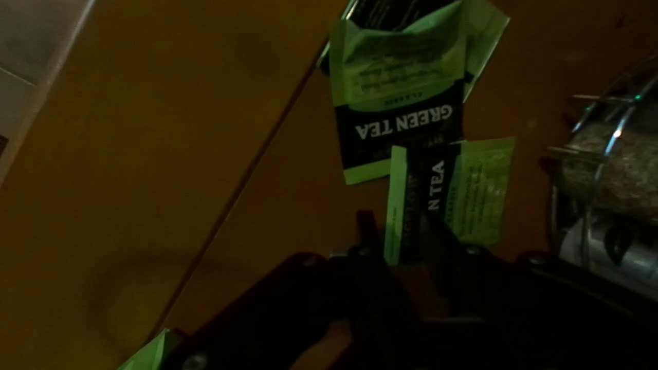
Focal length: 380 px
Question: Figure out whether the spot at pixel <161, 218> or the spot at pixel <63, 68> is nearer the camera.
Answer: spot at pixel <63, 68>

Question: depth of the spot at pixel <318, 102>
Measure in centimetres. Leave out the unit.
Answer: 17.6

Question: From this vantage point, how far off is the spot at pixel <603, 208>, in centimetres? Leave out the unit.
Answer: 19.2

